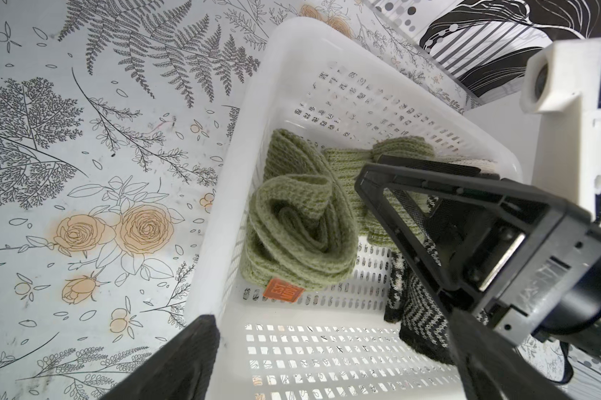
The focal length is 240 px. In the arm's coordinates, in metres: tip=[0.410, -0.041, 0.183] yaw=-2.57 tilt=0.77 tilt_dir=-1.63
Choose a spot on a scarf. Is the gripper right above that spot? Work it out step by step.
Scarf: pixel (298, 229)
Going straight down, the gripper lands at: (263, 274)
Error right in the image ~ 0.021 m
Error up in the image ~ 0.031 m
Image right, in the arm's axes = (cos(yaw), sin(yaw)) = (cos(-2.57), sin(-2.57)) = (-0.841, -0.541)
Image up, in the arm's axes = (-sin(yaw), cos(yaw)) = (0.541, -0.841)
Move = error right * image right + error up * image up = 0.021 * (-0.841, -0.541) + 0.031 * (0.541, -0.841) = (-0.001, -0.037) m
Target = tip + move = (0.410, -0.041) + (-0.001, -0.037) = (0.409, -0.078) m
Distance to move = sqrt((-0.001)**2 + (-0.037)**2) = 0.037 m
Lined up (within 0.02 m)? 0.037 >= 0.02, so no
